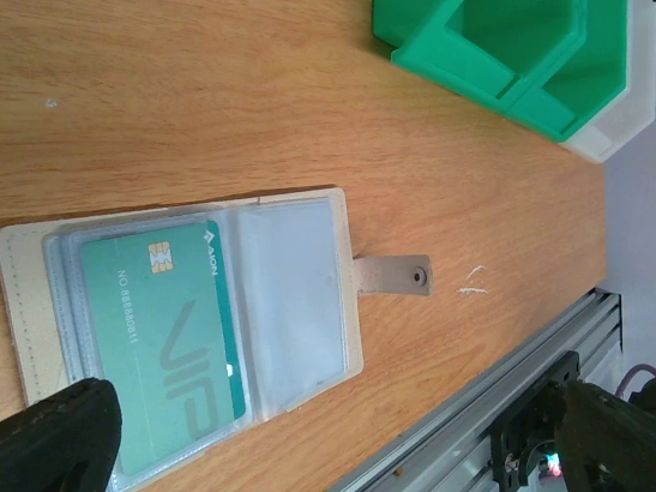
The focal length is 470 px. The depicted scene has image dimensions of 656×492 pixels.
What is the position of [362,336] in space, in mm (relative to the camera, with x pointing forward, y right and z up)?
(274, 20, -53)

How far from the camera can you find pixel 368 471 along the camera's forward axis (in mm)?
287

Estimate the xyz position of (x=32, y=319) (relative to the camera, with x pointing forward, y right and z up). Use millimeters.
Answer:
(152, -95, -24)

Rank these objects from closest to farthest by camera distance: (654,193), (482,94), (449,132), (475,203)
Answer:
(482,94), (449,132), (475,203), (654,193)

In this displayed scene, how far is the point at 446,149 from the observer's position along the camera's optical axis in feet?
1.089

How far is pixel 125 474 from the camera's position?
17.1 centimetres

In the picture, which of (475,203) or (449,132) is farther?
(475,203)

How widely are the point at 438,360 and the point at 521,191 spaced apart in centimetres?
18.8

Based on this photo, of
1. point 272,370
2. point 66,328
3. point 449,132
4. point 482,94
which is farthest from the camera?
point 449,132

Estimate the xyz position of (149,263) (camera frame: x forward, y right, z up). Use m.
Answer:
(0.173, -0.066, -0.006)

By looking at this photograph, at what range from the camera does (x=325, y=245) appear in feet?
0.794

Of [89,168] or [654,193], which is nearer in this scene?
[89,168]

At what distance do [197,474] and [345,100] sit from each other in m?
0.198

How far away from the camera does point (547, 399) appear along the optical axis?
432mm

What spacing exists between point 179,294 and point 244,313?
3.4 centimetres

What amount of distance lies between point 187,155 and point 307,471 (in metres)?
0.170

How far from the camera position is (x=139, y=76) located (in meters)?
0.177

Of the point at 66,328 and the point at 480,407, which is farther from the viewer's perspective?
the point at 480,407

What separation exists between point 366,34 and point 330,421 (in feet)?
0.718

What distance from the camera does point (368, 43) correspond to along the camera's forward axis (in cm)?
26.9

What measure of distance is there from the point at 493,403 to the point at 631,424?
1.150 ft

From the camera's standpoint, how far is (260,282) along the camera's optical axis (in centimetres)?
21.2

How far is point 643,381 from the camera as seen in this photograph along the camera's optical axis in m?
0.660
